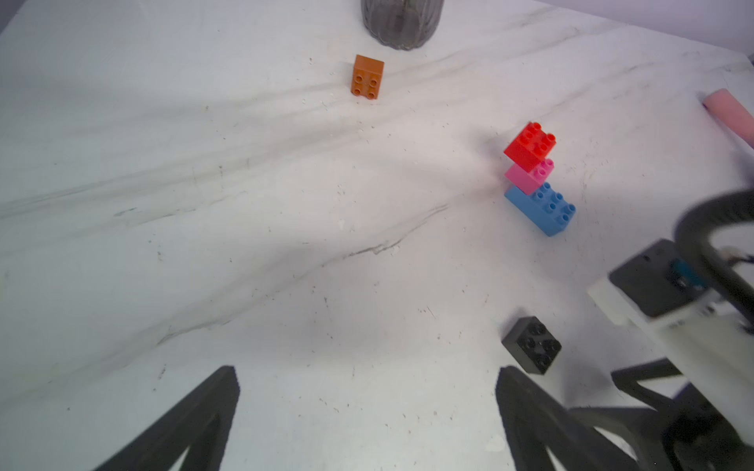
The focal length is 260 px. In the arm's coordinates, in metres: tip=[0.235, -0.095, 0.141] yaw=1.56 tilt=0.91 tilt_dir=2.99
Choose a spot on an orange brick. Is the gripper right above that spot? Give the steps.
Orange brick: at (367, 67)
Spot straight below the gripper: (342, 370)
Gap right in the picture ≈ 0.011 m
Gap up in the picture ≈ 0.273 m
Picture right, in the arm's axes = (cos(yaw), sin(yaw)) = (cos(1.56), sin(1.56)) = (0.011, 1.000)
Picture up, in the arm's axes = (-sin(yaw), cos(yaw)) = (-1.000, 0.011)
Move = gap right · picture right + gap up · picture up = 0.011 · (0.011, 1.000) + 0.273 · (-1.000, 0.011) = (-0.273, 0.014) m
Target = tip + move = (0.235, -0.095) + (-0.273, 0.014) = (-0.038, -0.081) m
Length of the move = √((-0.273)² + 0.014²) = 0.273 m
Lined up (within 0.02 m)? 0.273 ≥ 0.02, so no
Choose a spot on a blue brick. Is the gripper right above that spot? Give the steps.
Blue brick: at (546, 208)
Spot straight below the gripper: (342, 370)
Gap right in the picture ≈ 0.198 m
Gap up in the picture ≈ 0.138 m
Picture right, in the arm's axes = (cos(yaw), sin(yaw)) = (cos(1.56), sin(1.56)) = (0.011, 1.000)
Picture up, in the arm's axes = (-sin(yaw), cos(yaw)) = (-1.000, 0.011)
Move = gap right · picture right + gap up · picture up = 0.198 · (0.011, 1.000) + 0.138 · (-1.000, 0.011) = (-0.136, 0.200) m
Target = tip + move = (0.235, -0.095) + (-0.136, 0.200) = (0.099, 0.105) m
Length of the move = √((-0.136)² + 0.200²) = 0.242 m
Lined up (within 0.02 m)? 0.242 ≥ 0.02, so no
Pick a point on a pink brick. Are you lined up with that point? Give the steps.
Pink brick: at (527, 180)
Spot straight below the gripper: (342, 370)
Gap right in the picture ≈ 0.172 m
Gap up in the picture ≈ 0.158 m
Picture right, in the arm's axes = (cos(yaw), sin(yaw)) = (cos(1.56), sin(1.56)) = (0.011, 1.000)
Picture up, in the arm's axes = (-sin(yaw), cos(yaw)) = (-1.000, 0.011)
Move = gap right · picture right + gap up · picture up = 0.172 · (0.011, 1.000) + 0.158 · (-1.000, 0.011) = (-0.156, 0.174) m
Target = tip + move = (0.235, -0.095) + (-0.156, 0.174) = (0.079, 0.079) m
Length of the move = √((-0.156)² + 0.174²) = 0.234 m
Lined up (within 0.02 m)? 0.234 ≥ 0.02, so no
